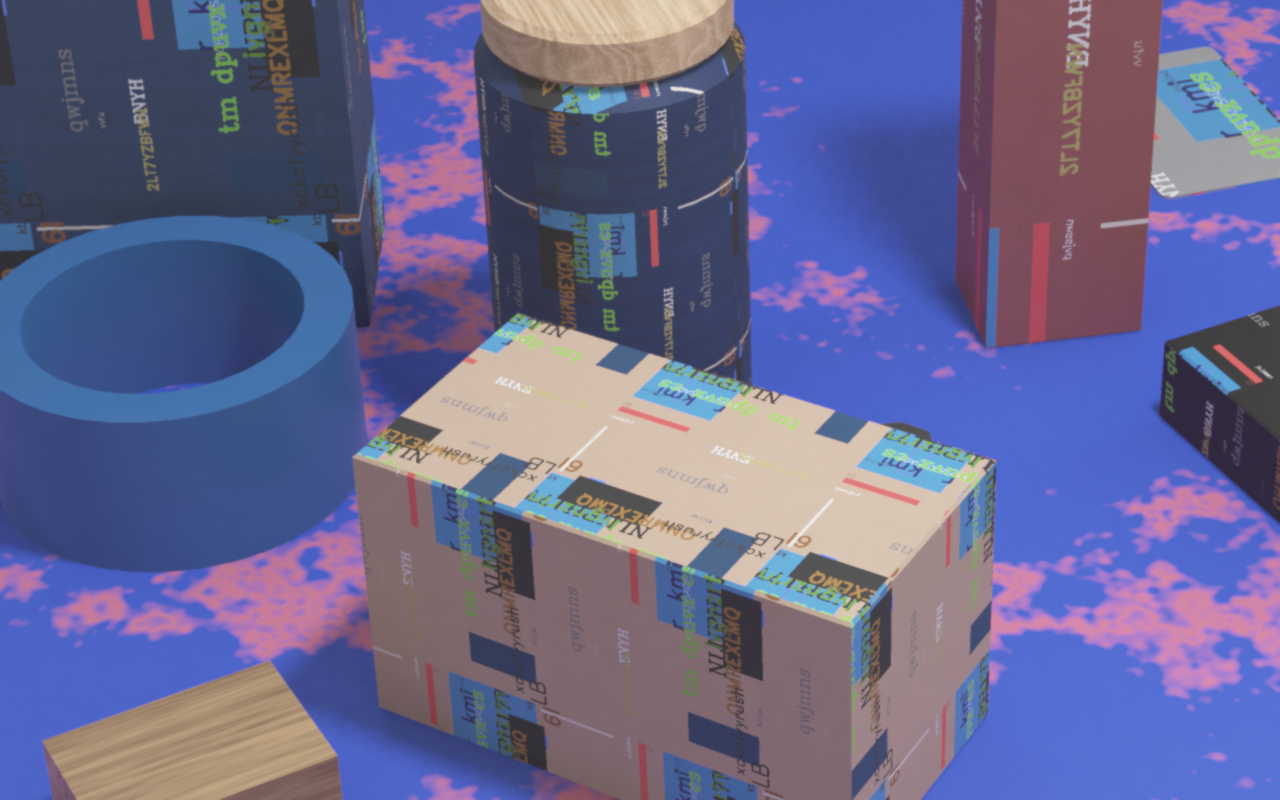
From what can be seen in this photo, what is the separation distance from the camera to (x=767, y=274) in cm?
92.9

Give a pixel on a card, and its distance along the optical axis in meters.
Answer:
(1209, 128), 0.990 meters

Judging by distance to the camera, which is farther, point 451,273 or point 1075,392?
point 451,273

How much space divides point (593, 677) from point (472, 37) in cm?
39.2

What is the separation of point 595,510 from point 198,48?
0.748ft

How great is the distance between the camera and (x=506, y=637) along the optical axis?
0.729 meters

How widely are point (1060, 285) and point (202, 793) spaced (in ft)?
0.996

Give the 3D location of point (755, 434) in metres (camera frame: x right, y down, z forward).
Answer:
(0.027, 0.008, 0.726)

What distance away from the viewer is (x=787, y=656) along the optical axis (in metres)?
0.682

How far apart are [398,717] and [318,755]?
4.8 cm

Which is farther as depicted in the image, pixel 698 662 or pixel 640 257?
pixel 640 257

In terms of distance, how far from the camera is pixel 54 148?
87.9 cm

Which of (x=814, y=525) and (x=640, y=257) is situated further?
(x=640, y=257)

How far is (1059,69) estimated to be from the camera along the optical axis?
0.843 meters

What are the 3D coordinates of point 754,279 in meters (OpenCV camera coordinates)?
(0.034, -0.036, 0.927)

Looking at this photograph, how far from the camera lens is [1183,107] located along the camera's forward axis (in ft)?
3.285

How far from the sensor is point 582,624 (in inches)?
28.06

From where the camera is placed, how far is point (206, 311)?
878 mm
